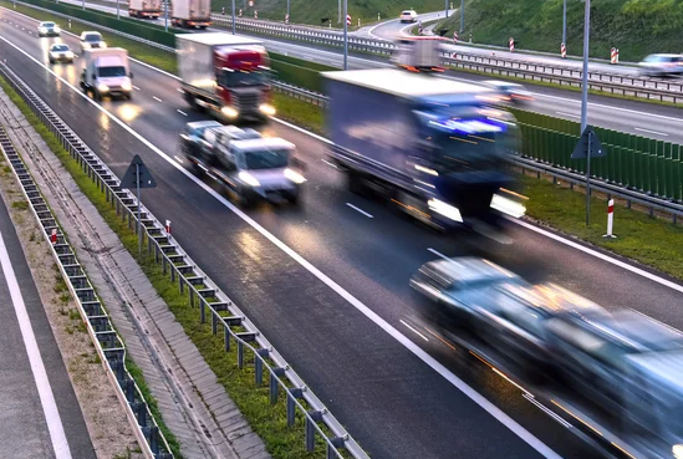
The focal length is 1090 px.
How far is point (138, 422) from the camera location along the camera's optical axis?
16.1 m

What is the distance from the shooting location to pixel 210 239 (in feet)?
94.6

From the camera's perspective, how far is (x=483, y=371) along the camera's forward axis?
18833 mm

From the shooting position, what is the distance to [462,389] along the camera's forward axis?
59.9ft

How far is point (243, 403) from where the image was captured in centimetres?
1784

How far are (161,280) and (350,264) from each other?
176 inches

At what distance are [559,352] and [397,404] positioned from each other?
3.08 meters

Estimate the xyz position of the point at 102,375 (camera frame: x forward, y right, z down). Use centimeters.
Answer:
(1876, -412, 251)

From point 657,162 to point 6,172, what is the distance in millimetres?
21726

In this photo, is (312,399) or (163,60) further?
(163,60)

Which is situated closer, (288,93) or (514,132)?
(514,132)

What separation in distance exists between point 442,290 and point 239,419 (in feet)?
14.4

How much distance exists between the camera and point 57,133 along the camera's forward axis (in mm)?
43772

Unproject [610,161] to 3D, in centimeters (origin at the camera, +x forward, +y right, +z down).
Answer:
(3274, 805, -205)

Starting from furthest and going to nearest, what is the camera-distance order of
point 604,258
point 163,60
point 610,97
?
point 163,60, point 610,97, point 604,258

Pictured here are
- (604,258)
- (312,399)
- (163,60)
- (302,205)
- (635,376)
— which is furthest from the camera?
(163,60)

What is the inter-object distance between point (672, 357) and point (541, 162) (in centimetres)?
2216

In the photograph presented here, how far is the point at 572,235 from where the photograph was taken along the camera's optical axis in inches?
1123

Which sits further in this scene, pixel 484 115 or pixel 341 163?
pixel 341 163

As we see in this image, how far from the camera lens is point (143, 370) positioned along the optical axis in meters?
19.7

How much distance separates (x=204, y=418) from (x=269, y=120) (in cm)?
3123

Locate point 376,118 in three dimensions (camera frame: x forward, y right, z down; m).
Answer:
(31.05, 0.99, -3.15)

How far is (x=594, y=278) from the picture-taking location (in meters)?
24.7
